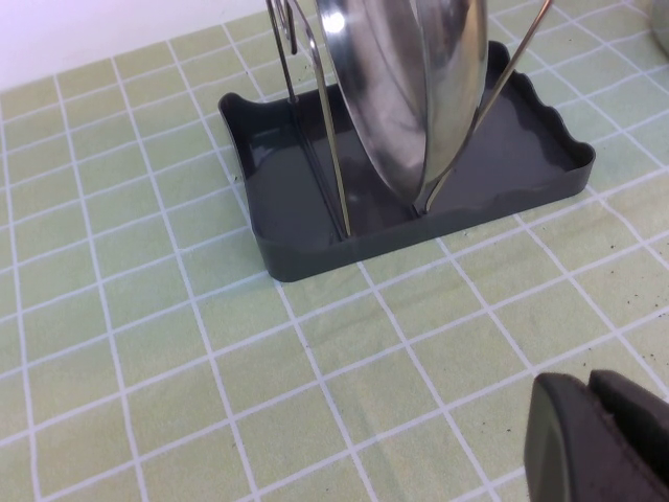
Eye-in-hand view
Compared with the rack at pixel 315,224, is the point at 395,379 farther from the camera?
No
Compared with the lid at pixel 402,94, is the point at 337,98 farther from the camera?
Yes
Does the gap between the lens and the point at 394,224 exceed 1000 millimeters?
No
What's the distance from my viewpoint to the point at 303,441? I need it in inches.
~12.5 inches
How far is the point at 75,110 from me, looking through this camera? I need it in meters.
~0.522 meters
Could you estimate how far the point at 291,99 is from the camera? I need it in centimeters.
~46.8 centimeters
